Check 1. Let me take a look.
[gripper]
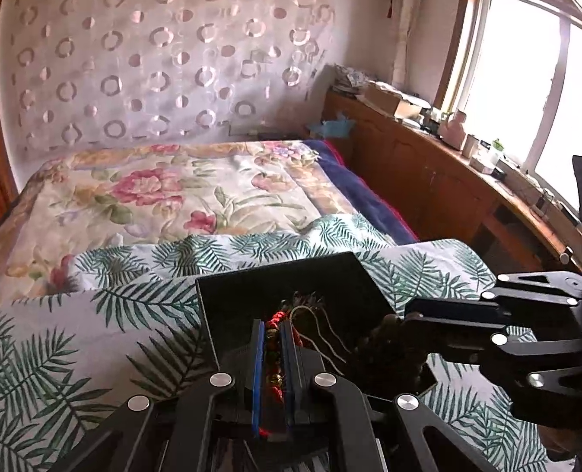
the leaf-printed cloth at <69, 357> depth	14.0 centimetres.
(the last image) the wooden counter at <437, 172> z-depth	124.3 centimetres.
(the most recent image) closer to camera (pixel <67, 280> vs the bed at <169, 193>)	Pixel <67, 280>.
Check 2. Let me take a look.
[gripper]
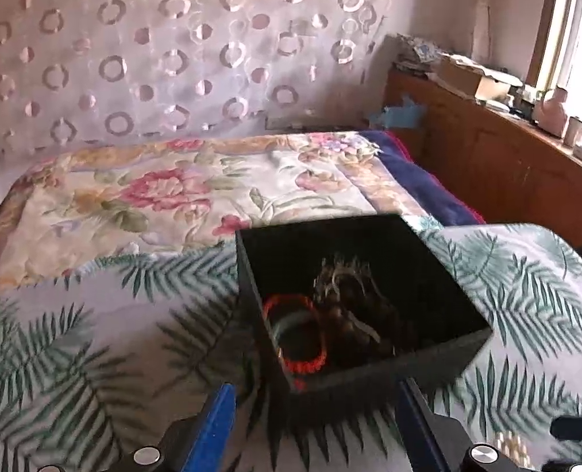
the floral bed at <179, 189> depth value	97.5 centimetres.
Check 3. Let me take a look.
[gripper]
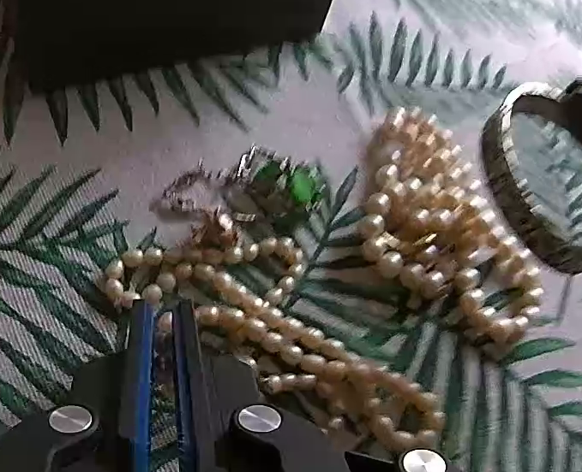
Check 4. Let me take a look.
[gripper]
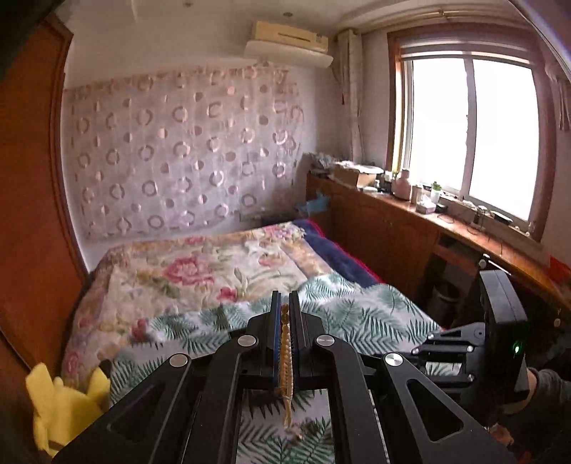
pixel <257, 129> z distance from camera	183.5 centimetres.
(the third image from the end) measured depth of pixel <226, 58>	172.2 centimetres.
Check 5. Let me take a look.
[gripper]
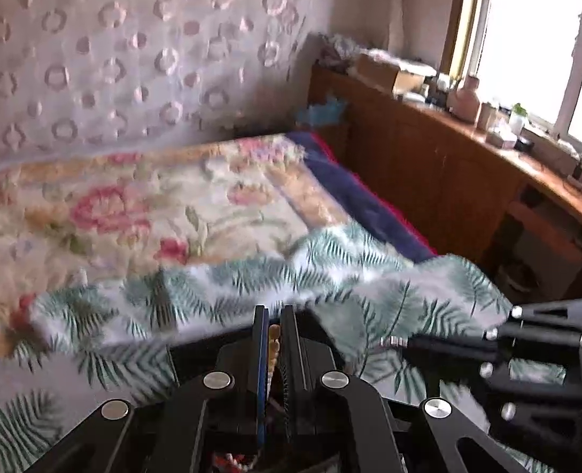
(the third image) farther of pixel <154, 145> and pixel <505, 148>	Pixel <154, 145>.
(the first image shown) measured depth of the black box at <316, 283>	21.8 centimetres.
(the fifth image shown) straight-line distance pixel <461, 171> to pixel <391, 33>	105.0 centimetres.
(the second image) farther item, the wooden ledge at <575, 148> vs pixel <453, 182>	Pixel <453, 182>.
